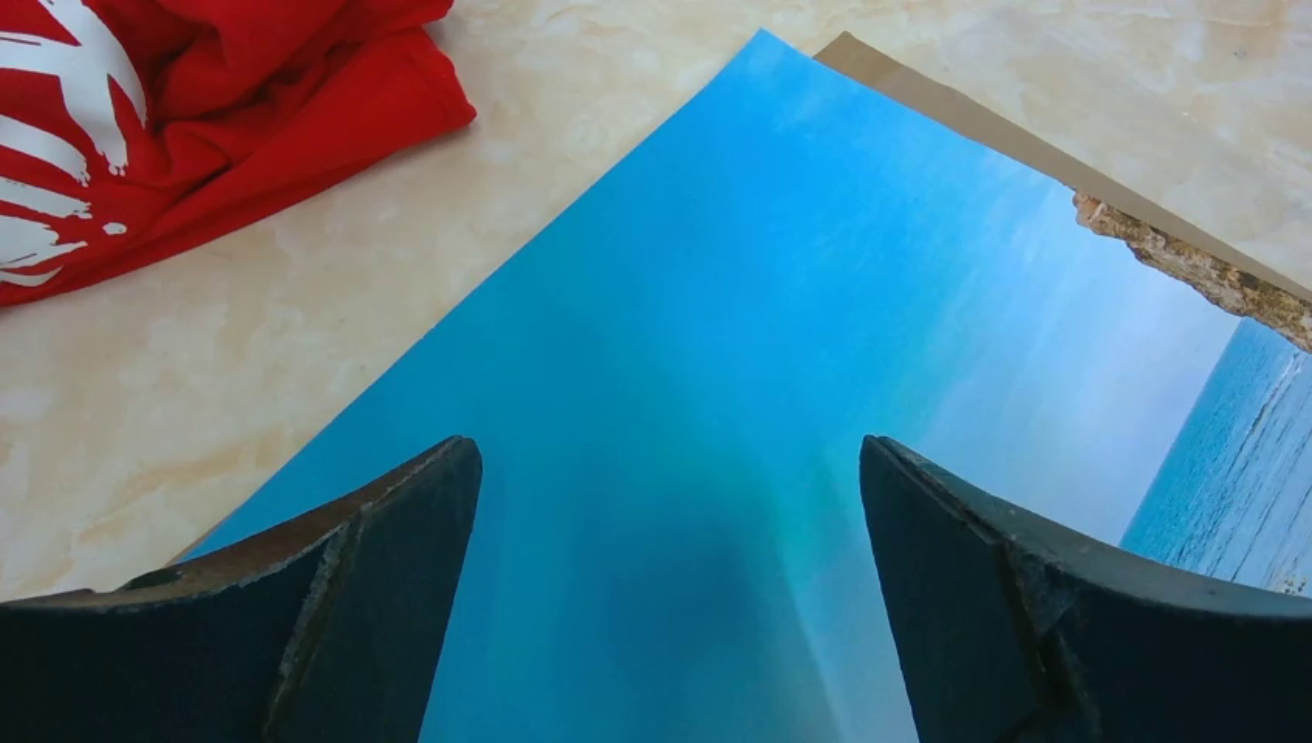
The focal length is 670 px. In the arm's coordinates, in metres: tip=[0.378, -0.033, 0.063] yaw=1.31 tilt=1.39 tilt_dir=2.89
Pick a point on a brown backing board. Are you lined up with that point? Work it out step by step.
Brown backing board: at (960, 109)
Spot straight below the gripper: (675, 516)
Offset right in the picture ≈ 0.110 m
Offset up in the picture ≈ 0.157 m
Picture right, in the arm's axes = (cos(yaw), sin(yaw)) = (cos(1.31), sin(1.31)) = (0.258, 0.966)
Picture up, in the arm's axes = (-sin(yaw), cos(yaw)) = (-0.966, 0.258)
Move = offset right × picture right + offset up × picture up = 0.110 × (0.258, 0.966) + 0.157 × (-0.966, 0.258) = (-0.123, 0.147) m
New position = tip + move = (0.378, -0.033) + (-0.123, 0.147) = (0.255, 0.114) m
Distance to move = √((-0.123)² + 0.147²) = 0.192 m
Lined up (within 0.02 m)? 0.192 ≥ 0.02, so no
